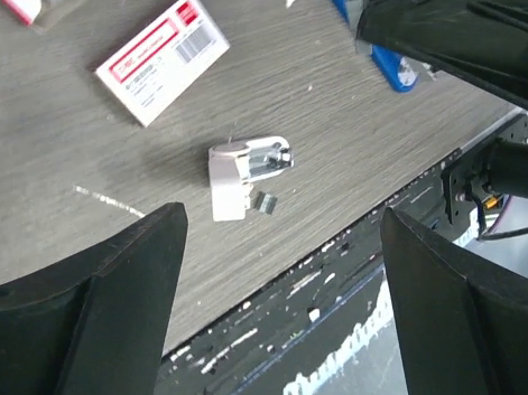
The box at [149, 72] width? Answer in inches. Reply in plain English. The box at [149, 72] has a width of 1.4 inches.
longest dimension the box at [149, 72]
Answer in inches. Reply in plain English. Measured end to end, the box at [149, 72] is approximately 2.6 inches.
